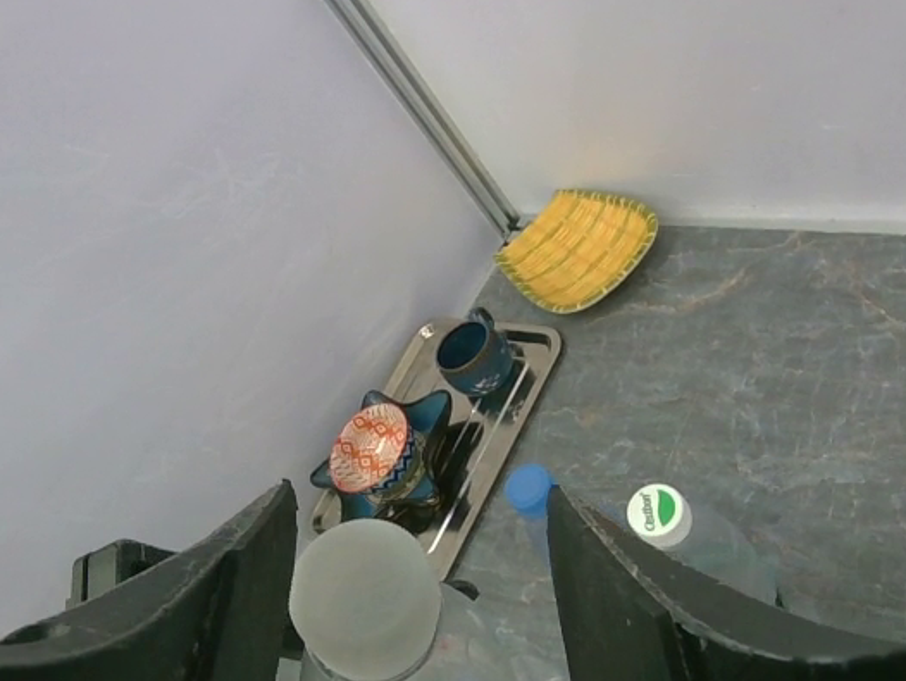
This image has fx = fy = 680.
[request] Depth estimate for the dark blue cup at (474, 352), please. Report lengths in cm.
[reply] 82 cm
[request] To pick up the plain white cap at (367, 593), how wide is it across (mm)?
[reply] 31 mm
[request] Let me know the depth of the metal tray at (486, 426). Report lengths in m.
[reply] 0.79 m
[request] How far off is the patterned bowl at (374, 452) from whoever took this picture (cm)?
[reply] 80 cm
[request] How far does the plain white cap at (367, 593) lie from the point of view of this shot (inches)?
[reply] 6 in
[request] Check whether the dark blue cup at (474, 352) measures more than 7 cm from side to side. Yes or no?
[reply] Yes
